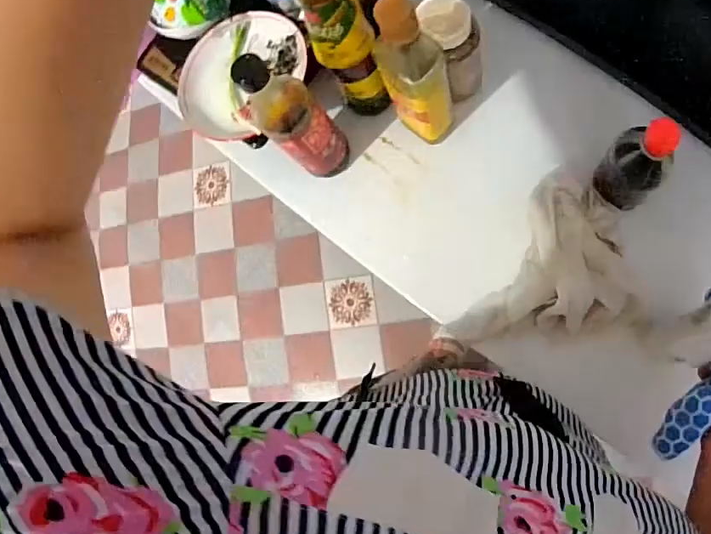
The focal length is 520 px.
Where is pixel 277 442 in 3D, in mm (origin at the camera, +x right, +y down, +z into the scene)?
(-33, 71, 204)

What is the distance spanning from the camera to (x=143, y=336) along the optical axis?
5.441ft

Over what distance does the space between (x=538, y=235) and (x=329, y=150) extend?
0.833 ft

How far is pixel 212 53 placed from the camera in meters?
0.62

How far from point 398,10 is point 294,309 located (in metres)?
1.20

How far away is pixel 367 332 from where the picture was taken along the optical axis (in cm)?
147.1

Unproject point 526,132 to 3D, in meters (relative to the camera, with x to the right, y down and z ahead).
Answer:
(0.215, -0.170, 0.623)

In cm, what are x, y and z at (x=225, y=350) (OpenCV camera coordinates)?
(-40.6, 25.8, 157.6)

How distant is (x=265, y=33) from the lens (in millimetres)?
611

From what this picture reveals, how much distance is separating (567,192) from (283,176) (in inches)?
14.26

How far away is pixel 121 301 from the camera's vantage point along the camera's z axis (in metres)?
1.70

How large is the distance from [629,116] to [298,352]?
1179mm

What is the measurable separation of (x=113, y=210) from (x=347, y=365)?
102.2 centimetres

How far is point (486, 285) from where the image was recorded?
67.6cm

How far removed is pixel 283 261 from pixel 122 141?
32.81 inches

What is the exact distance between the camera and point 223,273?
5.258 feet

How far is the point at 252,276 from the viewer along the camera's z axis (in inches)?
61.67

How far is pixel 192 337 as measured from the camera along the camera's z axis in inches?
63.15
